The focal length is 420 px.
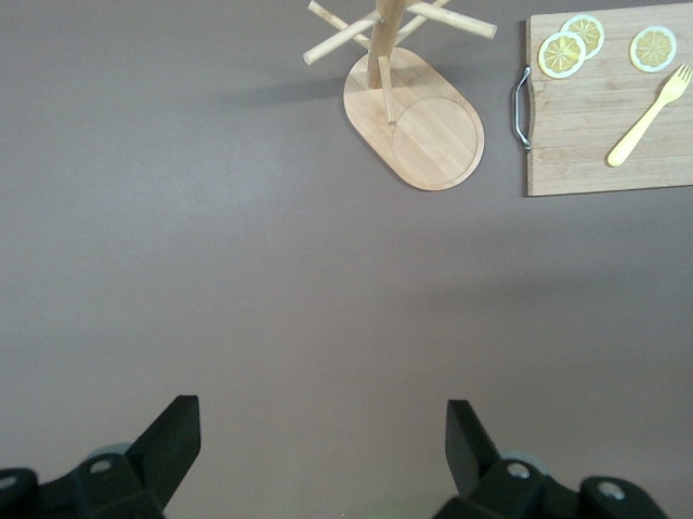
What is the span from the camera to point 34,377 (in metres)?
0.64

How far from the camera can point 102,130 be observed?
589 mm

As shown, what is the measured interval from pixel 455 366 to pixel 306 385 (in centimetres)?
22.9

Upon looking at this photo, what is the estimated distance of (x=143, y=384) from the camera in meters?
0.64

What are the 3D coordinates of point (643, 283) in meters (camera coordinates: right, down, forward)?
(0.440, 0.029, 0.622)

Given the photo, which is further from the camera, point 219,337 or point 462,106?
point 219,337

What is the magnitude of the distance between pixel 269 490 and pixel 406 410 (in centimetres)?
25.8

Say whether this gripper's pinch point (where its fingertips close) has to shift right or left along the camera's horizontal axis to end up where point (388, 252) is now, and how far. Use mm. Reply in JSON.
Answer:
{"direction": "right", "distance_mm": 66}

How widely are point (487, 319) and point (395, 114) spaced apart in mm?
328

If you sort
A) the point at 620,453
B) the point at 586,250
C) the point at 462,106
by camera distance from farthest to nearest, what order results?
1. the point at 620,453
2. the point at 586,250
3. the point at 462,106

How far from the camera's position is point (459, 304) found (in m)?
0.63

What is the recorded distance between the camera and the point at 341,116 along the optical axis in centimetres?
58.7

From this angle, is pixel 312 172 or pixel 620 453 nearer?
pixel 312 172

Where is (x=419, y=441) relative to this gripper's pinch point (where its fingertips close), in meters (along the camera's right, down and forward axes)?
(0.120, 0.217, 0.493)

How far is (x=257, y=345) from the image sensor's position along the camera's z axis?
63.5 centimetres

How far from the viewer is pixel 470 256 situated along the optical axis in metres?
0.62

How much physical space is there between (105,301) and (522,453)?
68.6 centimetres

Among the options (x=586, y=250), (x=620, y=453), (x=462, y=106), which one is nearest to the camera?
(x=462, y=106)

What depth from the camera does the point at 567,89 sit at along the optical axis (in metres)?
0.57

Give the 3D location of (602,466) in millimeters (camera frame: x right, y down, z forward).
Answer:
(403, 323, 663)

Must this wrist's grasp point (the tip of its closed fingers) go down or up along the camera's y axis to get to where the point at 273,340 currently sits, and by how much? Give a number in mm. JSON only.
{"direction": "down", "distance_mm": 52}

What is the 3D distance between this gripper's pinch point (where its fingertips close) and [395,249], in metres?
0.47

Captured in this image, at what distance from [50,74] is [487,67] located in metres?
0.61

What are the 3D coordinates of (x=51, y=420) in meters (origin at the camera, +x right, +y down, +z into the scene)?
(-0.467, 0.244, 0.651)

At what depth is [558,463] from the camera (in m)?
0.66

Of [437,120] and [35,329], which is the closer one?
[437,120]

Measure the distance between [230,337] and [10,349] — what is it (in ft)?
1.11
